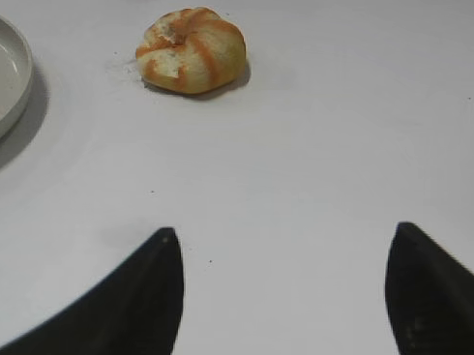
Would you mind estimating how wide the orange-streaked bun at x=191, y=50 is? 9.8 cm.
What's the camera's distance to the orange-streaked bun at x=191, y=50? 42.2 cm.
